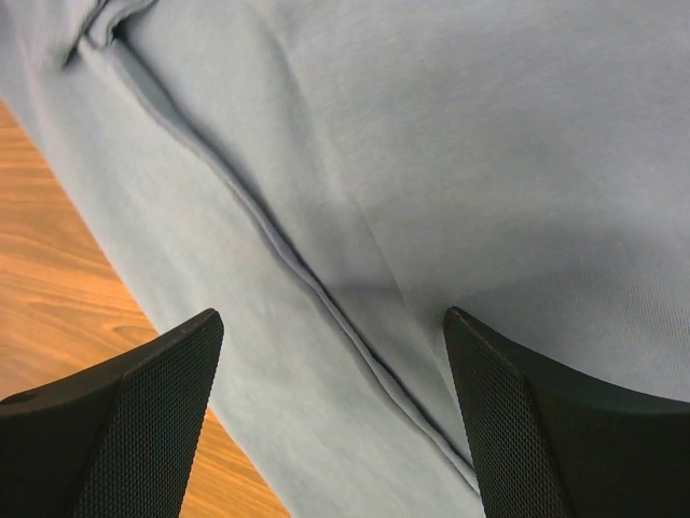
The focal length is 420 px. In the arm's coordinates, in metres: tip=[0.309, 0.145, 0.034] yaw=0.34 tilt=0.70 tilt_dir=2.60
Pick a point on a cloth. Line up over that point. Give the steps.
Cloth: at (329, 172)
Where the gripper would land: (364, 289)
Error right in the picture: about -0.014 m
Error up in the picture: about 0.046 m
Picture right, in the arm's axes = (cos(yaw), sin(yaw)) = (cos(0.34), sin(0.34)) = (0.943, 0.333)
Picture up, in the arm's axes = (-sin(yaw), cos(yaw)) = (-0.333, 0.943)
Move = error right * picture right + error up * picture up = -0.014 * (0.943, 0.333) + 0.046 * (-0.333, 0.943) = (-0.029, 0.039) m
Goal = tip + move = (0.309, 0.145) + (-0.029, 0.039) = (0.280, 0.184) m
Distance to move = sqrt((-0.029)^2 + 0.039^2) = 0.049 m
Lined up before the move (within 0.02 m)? 0.049 >= 0.02, so no
